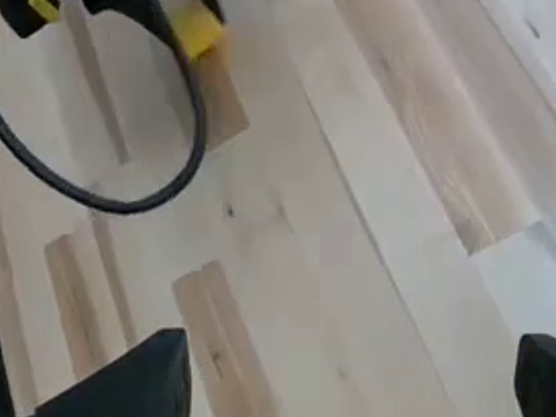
1. What's the distance from my viewpoint to the surface at (457, 182)? Use mm. Reply in plain English.
It's about 380 mm away.
2. So how far away from us is the surface at (481, 180) in this picture? Use mm. Reply in plain English.
Maybe 375 mm.
3. How far away does the surface at (194, 403) sit from the point where this was shot? Use mm. Reply in plain English.
Its depth is about 402 mm.
4. how far is it the surface at (457, 182) to the surface at (143, 62)
Use mm. Reply in plain English.
About 255 mm.
